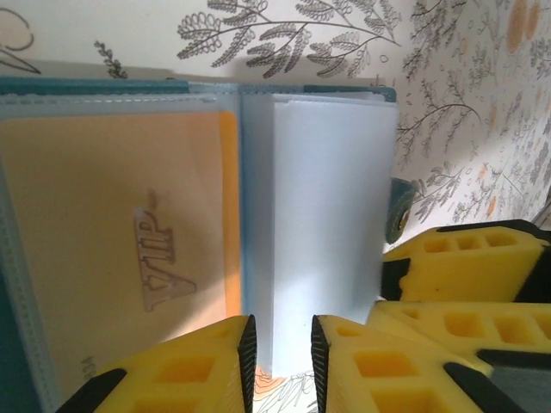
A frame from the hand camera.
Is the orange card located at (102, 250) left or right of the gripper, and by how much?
Left by 4.2 centimeters.
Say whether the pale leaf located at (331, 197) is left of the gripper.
No.
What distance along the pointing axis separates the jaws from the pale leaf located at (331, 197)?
2.8 centimeters.
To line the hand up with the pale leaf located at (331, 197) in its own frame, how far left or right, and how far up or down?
Right by 1.5 centimeters / up by 2.8 centimeters.
